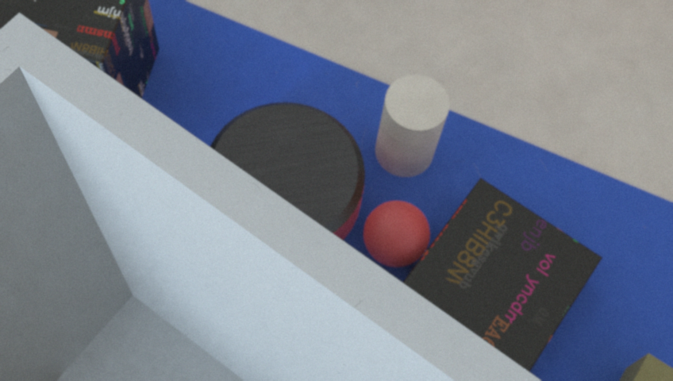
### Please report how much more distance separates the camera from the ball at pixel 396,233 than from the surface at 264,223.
20.3 cm

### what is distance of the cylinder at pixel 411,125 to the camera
44.9 cm

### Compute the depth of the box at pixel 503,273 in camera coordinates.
44.5 cm

